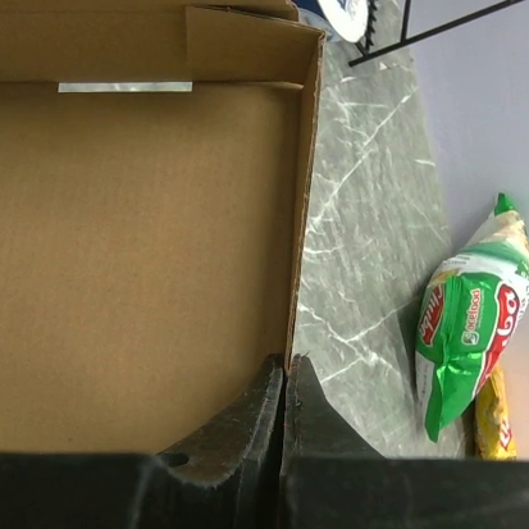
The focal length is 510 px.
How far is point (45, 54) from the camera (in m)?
0.16
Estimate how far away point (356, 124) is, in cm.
45.4
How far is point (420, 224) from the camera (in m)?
0.57
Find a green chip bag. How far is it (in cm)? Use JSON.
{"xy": [478, 293], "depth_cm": 43.6}
